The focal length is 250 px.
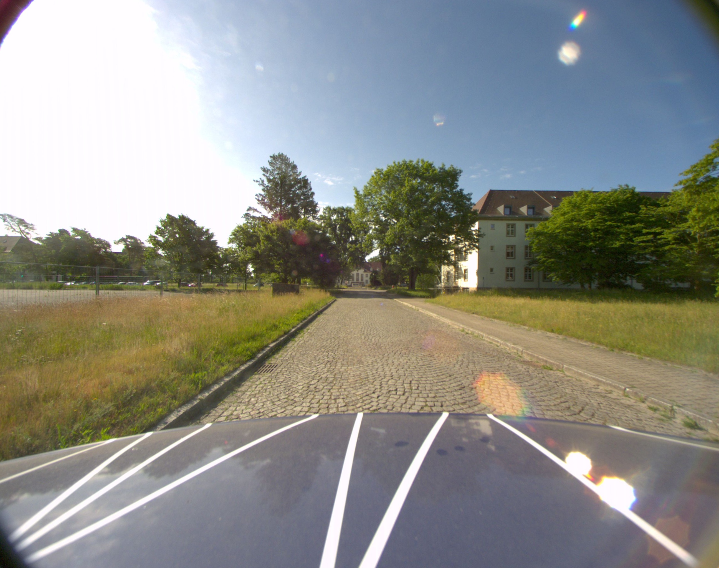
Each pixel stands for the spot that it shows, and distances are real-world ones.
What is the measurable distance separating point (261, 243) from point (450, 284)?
1446 inches

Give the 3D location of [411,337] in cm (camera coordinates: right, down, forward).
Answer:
(165, 164, 820)

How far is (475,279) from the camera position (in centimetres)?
4036

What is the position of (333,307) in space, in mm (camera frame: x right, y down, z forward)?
(-1947, 1467, 18160)

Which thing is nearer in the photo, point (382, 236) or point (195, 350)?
point (195, 350)

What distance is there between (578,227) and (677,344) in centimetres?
3191

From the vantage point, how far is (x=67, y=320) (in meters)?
6.16

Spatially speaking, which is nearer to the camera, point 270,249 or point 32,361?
point 32,361

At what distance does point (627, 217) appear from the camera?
25907 millimetres

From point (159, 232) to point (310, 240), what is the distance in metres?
21.4

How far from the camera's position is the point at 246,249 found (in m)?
33.5

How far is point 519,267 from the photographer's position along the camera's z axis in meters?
39.6

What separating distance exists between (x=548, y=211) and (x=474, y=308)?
130ft

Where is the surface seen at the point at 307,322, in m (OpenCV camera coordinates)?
(-2.25, 1.52, 10.61)

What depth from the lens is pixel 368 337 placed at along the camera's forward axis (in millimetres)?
8137

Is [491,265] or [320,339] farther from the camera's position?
[491,265]

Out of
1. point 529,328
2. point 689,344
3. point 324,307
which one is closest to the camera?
point 689,344

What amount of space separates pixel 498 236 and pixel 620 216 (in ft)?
45.1

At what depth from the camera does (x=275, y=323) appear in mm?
8700

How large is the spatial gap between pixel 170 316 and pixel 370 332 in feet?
20.2

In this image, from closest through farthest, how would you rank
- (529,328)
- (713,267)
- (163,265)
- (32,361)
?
(32,361) < (529,328) < (713,267) < (163,265)

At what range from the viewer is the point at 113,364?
415cm

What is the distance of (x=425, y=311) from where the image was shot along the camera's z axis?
49.2 ft
